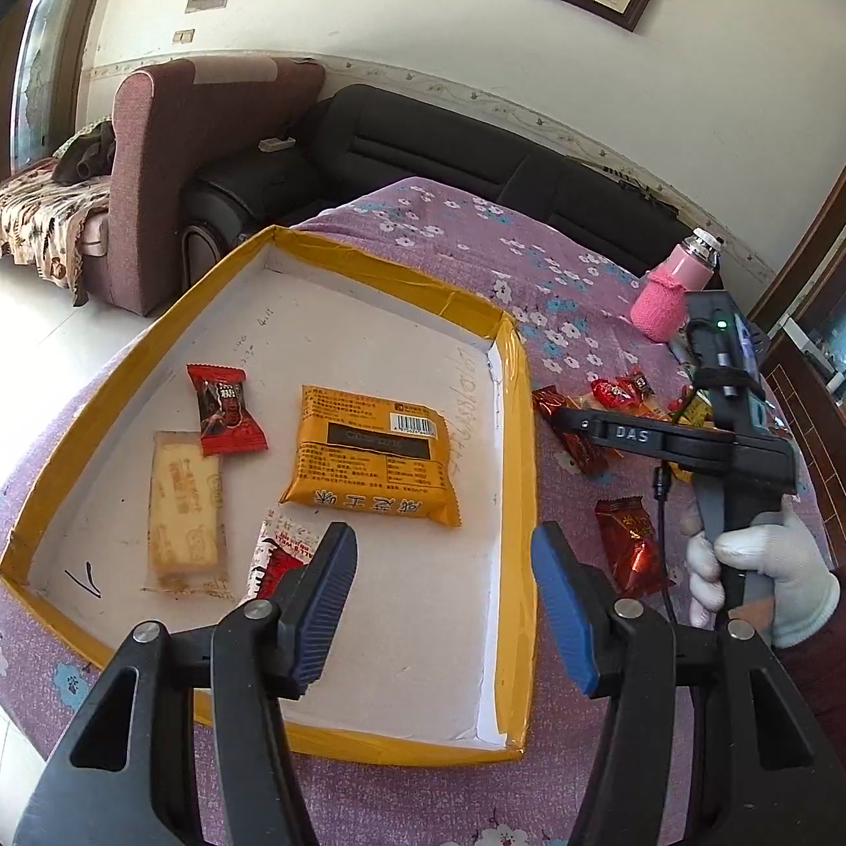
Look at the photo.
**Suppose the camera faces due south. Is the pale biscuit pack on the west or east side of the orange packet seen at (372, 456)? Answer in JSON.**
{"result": "east"}

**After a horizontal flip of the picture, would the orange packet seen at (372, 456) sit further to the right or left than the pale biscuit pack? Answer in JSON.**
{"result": "left"}

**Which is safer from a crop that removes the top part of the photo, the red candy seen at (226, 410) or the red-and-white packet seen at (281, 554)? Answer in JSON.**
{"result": "the red-and-white packet"}

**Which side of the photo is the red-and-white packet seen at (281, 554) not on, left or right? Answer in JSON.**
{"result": "right"}

